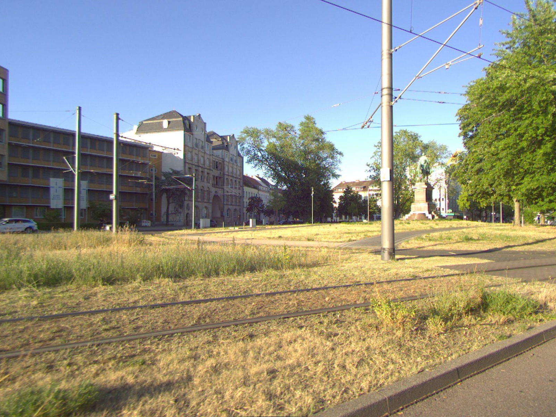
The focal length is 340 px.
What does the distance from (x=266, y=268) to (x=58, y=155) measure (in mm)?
63024

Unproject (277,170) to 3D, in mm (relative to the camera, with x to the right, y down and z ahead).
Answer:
(-63, -7082, 66595)

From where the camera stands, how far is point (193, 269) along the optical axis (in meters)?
8.60

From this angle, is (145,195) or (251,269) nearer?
(251,269)

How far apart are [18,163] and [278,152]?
43883mm

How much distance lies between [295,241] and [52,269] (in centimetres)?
1328

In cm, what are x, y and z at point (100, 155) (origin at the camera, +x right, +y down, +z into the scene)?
(-3357, -960, 6426)

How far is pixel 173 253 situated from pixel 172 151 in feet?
227

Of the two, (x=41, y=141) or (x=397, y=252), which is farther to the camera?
(x=41, y=141)

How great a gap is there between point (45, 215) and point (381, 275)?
176 feet

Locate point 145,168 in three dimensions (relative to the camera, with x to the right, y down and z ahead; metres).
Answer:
(-27.87, -8.19, 71.61)

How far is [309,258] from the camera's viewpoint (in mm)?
11337

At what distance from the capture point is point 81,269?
7.44 m

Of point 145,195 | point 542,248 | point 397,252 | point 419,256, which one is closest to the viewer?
point 419,256

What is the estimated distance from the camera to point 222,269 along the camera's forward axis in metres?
8.77

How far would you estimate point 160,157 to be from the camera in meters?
75.4

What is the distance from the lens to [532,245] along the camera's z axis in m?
16.8

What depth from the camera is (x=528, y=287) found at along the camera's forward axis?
7040 millimetres

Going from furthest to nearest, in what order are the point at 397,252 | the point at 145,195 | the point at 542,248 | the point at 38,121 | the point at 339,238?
1. the point at 145,195
2. the point at 38,121
3. the point at 339,238
4. the point at 542,248
5. the point at 397,252

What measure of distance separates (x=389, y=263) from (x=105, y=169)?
64.8 metres

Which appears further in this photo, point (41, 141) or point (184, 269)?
point (41, 141)

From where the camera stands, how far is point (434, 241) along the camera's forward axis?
18.5 m

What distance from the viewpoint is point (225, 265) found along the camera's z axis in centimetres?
896
